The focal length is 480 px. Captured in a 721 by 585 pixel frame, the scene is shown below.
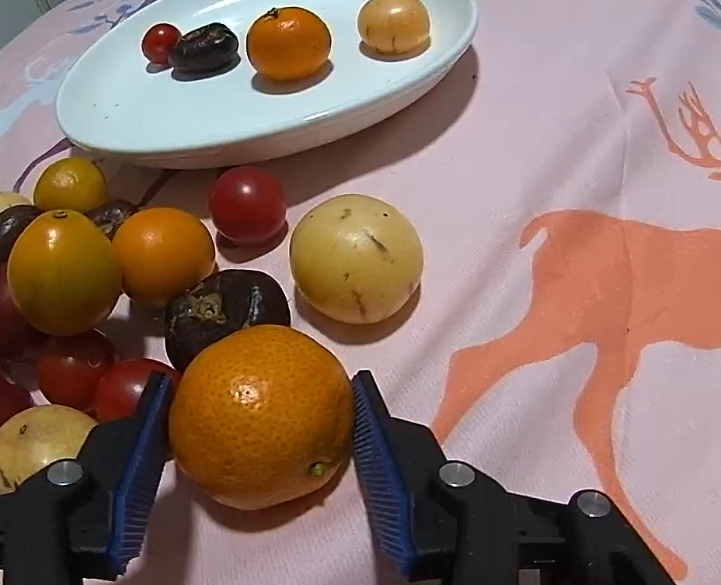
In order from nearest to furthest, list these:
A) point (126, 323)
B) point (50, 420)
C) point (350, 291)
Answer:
1. point (50, 420)
2. point (350, 291)
3. point (126, 323)

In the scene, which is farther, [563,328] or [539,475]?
[563,328]

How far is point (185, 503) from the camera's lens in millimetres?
120

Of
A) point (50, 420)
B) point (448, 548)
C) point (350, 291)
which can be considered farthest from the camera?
point (350, 291)

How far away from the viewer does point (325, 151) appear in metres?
0.208

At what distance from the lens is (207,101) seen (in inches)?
9.50

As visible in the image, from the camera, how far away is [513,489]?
0.117 metres

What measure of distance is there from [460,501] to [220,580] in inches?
2.80

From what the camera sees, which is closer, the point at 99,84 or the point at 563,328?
the point at 563,328

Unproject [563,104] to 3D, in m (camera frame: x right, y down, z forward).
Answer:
(0.106, -0.090, 0.212)

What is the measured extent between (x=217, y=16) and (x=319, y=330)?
288 millimetres

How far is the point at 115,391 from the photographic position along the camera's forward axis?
0.120 m

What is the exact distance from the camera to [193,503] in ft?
0.393

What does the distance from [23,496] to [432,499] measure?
0.071 metres

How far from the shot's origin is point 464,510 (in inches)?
2.96

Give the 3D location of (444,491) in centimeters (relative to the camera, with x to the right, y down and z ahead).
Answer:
(1.6, 3.5, 7.9)

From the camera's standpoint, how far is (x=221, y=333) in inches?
5.30

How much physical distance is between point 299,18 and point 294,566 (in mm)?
238

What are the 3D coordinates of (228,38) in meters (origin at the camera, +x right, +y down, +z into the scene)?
(-0.074, -0.152, 0.249)

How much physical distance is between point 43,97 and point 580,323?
400 mm

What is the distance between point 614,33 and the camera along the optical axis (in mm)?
257

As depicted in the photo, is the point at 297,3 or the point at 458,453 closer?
the point at 458,453

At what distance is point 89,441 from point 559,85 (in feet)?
0.841
